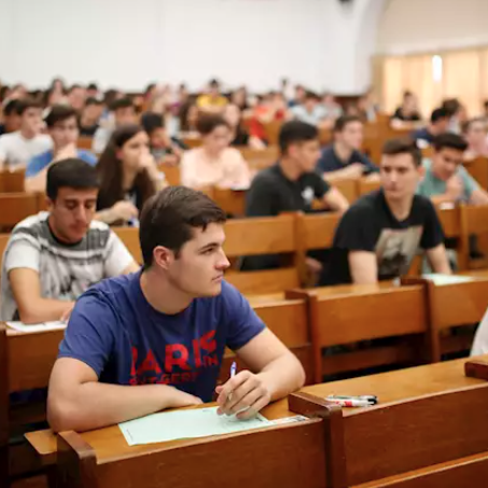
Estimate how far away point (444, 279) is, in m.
3.362
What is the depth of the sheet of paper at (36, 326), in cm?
256.2
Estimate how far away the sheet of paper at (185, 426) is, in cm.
175.9
